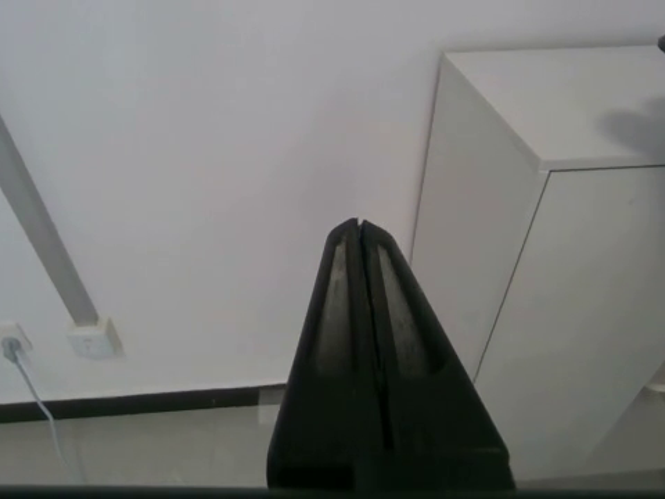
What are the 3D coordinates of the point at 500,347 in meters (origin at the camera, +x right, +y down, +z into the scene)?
(0.168, 0.098, 0.456)

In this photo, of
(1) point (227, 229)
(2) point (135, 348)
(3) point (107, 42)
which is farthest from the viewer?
(2) point (135, 348)

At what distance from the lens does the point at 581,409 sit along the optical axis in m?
0.574

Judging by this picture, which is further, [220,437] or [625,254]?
[220,437]

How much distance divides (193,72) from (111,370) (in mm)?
592

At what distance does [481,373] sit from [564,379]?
4.12 inches

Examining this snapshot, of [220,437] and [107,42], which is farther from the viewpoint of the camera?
[220,437]

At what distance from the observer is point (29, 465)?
2.790ft

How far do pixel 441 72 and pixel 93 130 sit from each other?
0.417 m

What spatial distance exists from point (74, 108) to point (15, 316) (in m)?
0.400

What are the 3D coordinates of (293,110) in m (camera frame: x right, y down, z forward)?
(-0.048, -0.168, 0.553)

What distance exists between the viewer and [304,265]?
0.714 meters

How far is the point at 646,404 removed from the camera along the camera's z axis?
83.1 centimetres

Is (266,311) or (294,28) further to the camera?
(266,311)

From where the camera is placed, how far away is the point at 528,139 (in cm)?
35.1

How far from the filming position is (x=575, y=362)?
48.9cm

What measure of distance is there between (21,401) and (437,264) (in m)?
0.841

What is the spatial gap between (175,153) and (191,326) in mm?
332

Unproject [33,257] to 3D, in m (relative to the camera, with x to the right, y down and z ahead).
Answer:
(-0.433, 0.011, 0.649)

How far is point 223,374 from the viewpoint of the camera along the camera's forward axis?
0.877m

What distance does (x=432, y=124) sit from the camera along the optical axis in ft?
1.863

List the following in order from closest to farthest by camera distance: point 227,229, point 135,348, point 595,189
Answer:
point 595,189
point 227,229
point 135,348

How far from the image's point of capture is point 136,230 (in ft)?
2.100
